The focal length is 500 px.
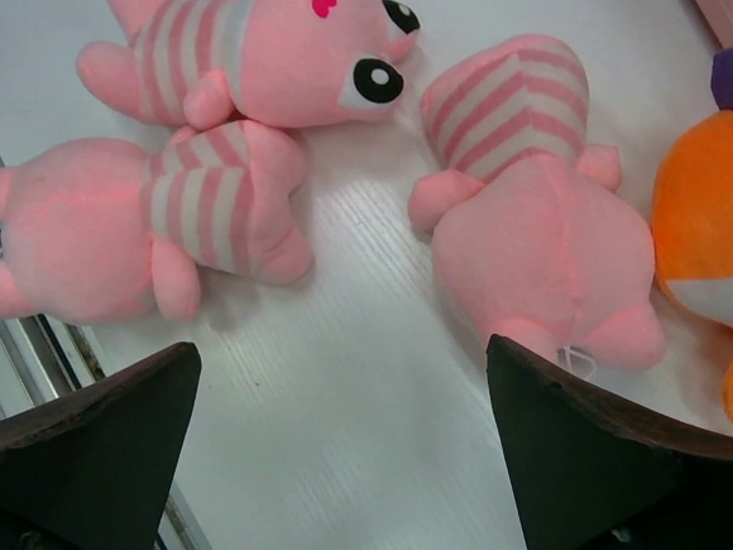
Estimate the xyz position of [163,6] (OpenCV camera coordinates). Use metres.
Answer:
(-0.129, -0.170, 0.316)

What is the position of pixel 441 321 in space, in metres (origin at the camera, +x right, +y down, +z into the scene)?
(0.046, 0.029, 0.310)

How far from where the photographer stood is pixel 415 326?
311 mm

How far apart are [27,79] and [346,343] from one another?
0.324 metres

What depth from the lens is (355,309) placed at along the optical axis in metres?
0.317

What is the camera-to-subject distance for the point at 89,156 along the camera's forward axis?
0.281 meters

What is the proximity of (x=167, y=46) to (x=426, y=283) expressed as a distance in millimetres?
213

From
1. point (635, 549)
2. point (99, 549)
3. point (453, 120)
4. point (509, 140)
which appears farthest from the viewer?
point (453, 120)

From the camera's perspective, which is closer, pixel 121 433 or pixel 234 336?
pixel 121 433

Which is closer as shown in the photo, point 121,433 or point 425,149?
point 121,433

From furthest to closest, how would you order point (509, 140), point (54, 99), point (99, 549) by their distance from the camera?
point (54, 99)
point (509, 140)
point (99, 549)

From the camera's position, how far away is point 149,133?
35.9 cm

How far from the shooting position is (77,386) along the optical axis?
33.6cm

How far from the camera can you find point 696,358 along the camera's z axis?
29.0cm

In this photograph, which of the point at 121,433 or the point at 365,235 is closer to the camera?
the point at 121,433

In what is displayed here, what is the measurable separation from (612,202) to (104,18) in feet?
1.273

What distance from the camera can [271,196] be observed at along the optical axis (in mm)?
275

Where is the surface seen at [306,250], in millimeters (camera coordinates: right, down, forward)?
(-37, -15, 308)

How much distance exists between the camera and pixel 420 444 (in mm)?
297

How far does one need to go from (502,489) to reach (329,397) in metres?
0.115

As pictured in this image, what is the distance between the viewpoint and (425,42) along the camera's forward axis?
0.349m

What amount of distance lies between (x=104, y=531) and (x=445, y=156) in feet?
0.834

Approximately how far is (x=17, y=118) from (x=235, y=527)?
34.0cm
